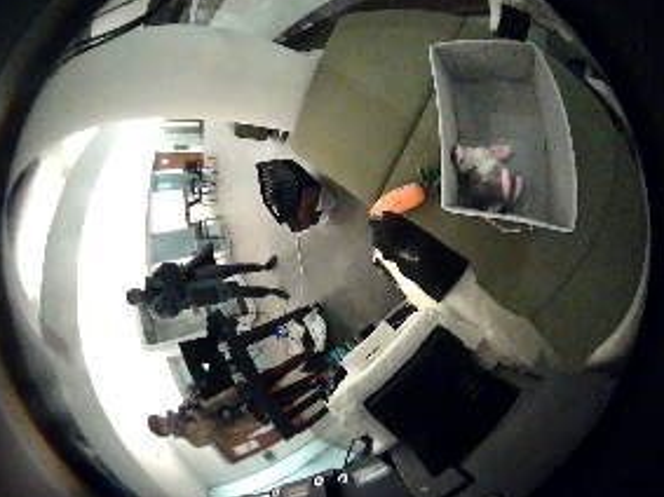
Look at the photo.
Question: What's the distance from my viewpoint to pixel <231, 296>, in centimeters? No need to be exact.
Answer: Roughly 162 cm from the viewpoint.

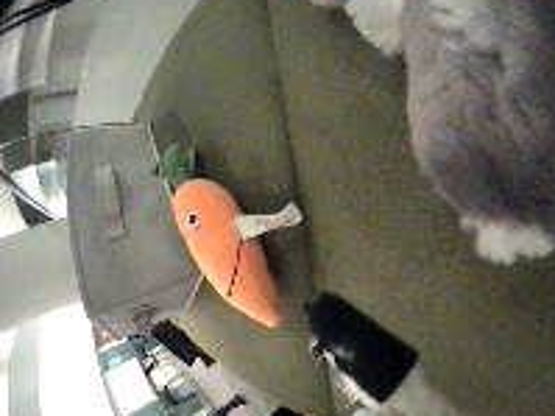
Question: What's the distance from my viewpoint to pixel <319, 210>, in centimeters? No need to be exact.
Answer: Roughly 16 cm from the viewpoint.

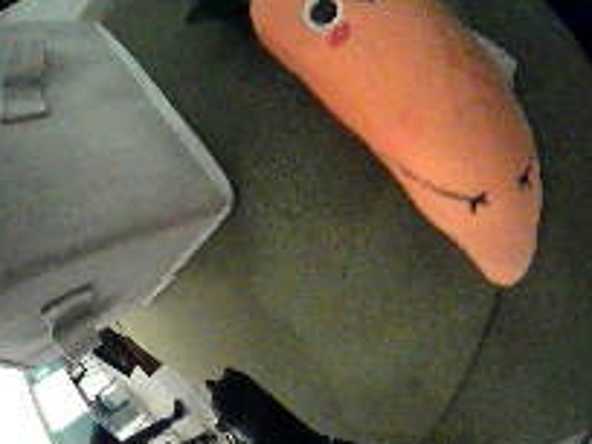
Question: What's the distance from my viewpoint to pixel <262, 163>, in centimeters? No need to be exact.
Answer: Roughly 13 cm from the viewpoint.

